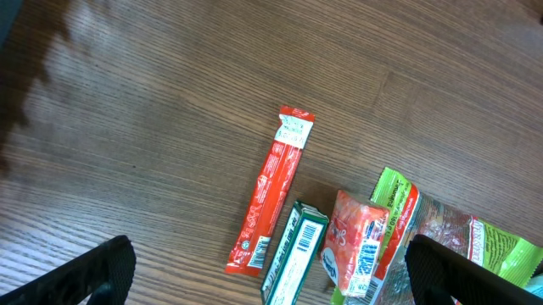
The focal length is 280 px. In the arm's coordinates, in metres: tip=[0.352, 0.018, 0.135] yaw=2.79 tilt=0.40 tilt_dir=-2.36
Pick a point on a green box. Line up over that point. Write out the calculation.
Green box: at (304, 231)
Going straight down, the gripper lands at: (240, 175)
Error right in the image: about 0.049 m
Error up in the image: about -0.042 m
Image right, in the arm's axes = (cos(yaw), sin(yaw)) = (cos(2.79), sin(2.79)) = (-0.939, 0.344)
Image up, in the arm's axes = (-sin(yaw), cos(yaw)) = (-0.344, -0.939)
Move = error right * image right + error up * image up = 0.049 * (-0.939, 0.344) + (-0.042) * (-0.344, -0.939) = (-0.032, 0.056) m
New position = tip + move = (0.352, 0.018) + (-0.032, 0.056) = (0.320, 0.074) m
Length of the move = sqrt((-0.032)^2 + 0.056^2) = 0.064 m
Lined up to begin with (within 0.02 m)? 0.064 >= 0.02, so no
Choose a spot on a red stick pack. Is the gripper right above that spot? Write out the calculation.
Red stick pack: at (274, 180)
Going straight down, the gripper lands at: (240, 175)
Error right in the image: about 0.029 m
Error up in the image: about -0.003 m
Image right, in the arm's axes = (cos(yaw), sin(yaw)) = (cos(2.79), sin(2.79)) = (-0.939, 0.344)
Image up, in the arm's axes = (-sin(yaw), cos(yaw)) = (-0.344, -0.939)
Move = error right * image right + error up * image up = 0.029 * (-0.939, 0.344) + (-0.003) * (-0.344, -0.939) = (-0.026, 0.013) m
New position = tip + move = (0.352, 0.018) + (-0.026, 0.013) = (0.326, 0.031) m
Length of the move = sqrt((-0.026)^2 + 0.013^2) = 0.029 m
Lined up (within 0.02 m)? 0.029 >= 0.02, so no
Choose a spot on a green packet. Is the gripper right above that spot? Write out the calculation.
Green packet: at (490, 246)
Going straight down, the gripper lands at: (240, 175)
Error right in the image: about 0.237 m
Error up in the image: about -0.069 m
Image right, in the arm's axes = (cos(yaw), sin(yaw)) = (cos(2.79), sin(2.79)) = (-0.939, 0.344)
Image up, in the arm's axes = (-sin(yaw), cos(yaw)) = (-0.344, -0.939)
Move = error right * image right + error up * image up = 0.237 * (-0.939, 0.344) + (-0.069) * (-0.344, -0.939) = (-0.199, 0.146) m
New position = tip + move = (0.352, 0.018) + (-0.199, 0.146) = (0.153, 0.164) m
Length of the move = sqrt((-0.199)^2 + 0.146^2) = 0.247 m
Lined up (within 0.02 m)? 0.247 >= 0.02, so no
